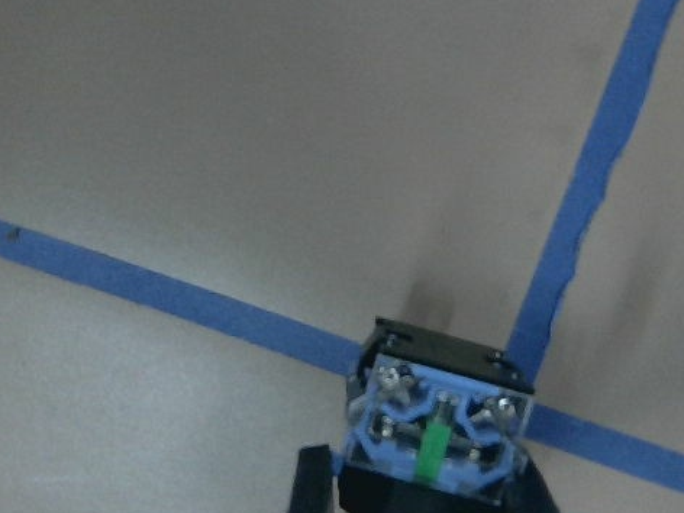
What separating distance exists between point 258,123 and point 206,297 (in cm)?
4.9

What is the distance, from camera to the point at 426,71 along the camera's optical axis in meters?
0.167

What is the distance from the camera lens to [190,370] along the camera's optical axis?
18.6 centimetres

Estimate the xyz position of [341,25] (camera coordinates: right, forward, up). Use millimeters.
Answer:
(0, 168, 58)

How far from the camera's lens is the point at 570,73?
0.162 metres

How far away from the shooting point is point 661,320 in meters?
0.167

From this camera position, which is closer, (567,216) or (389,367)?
(389,367)

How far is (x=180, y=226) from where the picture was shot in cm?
18.1

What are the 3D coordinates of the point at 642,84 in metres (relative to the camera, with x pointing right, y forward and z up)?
(0.073, 0.160, 0.042)

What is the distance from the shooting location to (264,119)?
0.572ft

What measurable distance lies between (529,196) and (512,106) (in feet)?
0.075

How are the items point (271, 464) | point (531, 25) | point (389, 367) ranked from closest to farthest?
point (389, 367)
point (531, 25)
point (271, 464)

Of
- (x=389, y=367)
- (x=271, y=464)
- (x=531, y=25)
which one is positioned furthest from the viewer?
(x=271, y=464)

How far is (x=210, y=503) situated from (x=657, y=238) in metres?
0.139

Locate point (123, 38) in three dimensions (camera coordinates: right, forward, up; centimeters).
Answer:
(-5.7, 17.7, 5.7)

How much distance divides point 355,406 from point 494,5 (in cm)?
10.1

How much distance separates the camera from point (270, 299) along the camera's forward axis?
18.0 cm

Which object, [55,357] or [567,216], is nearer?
[567,216]

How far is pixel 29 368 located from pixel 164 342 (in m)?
0.041

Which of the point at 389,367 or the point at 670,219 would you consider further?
the point at 670,219

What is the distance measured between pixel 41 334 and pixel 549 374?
0.457 feet

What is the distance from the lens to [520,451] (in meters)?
0.140

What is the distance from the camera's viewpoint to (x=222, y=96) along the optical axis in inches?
6.89
